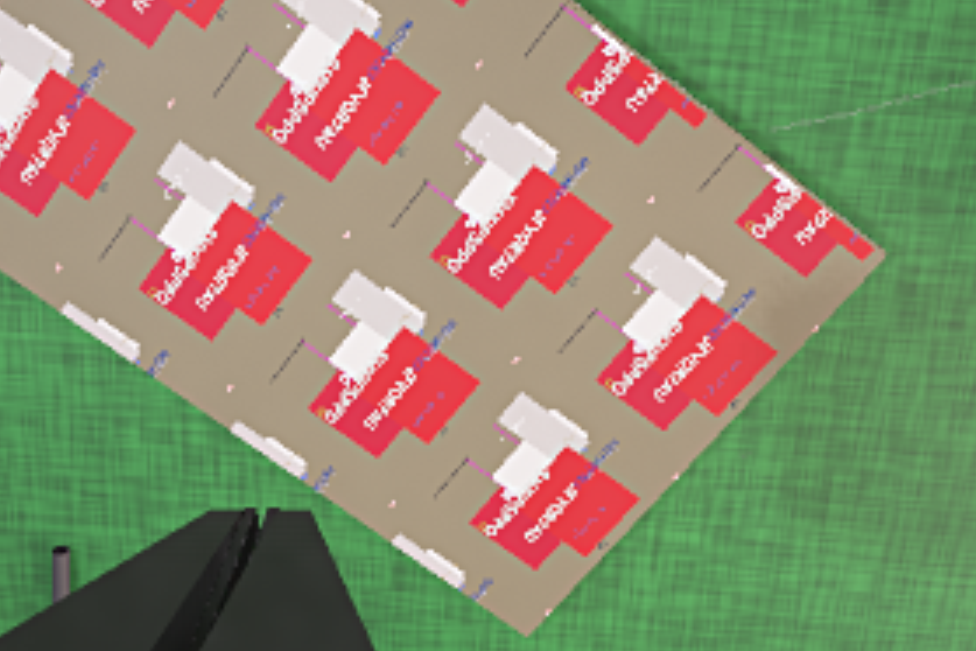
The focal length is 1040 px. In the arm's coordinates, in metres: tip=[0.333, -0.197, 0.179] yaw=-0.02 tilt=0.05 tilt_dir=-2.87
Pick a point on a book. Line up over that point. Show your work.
Book: at (369, 183)
Going straight down, the gripper lands at: (397, 229)
Error right in the image ≈ -0.007 m
Error up in the image ≈ 0.011 m
Image right, in the arm's axes = (cos(yaw), sin(yaw)) = (cos(-0.02), sin(-0.02)) = (1.000, -0.020)
Image up, in the arm's axes = (-sin(yaw), cos(yaw)) = (0.020, 1.000)
Move = error right × image right + error up × image up = -0.007 × (1.000, -0.020) + 0.011 × (0.020, 1.000) = (-0.007, 0.011) m
Target = tip + move = (0.333, -0.197) + (-0.007, 0.011) = (0.326, -0.186) m
Distance to move = √((-0.007)² + 0.011²) = 0.013 m
Lined up to begin with (within 0.02 m)? 0.013 < 0.02, so yes
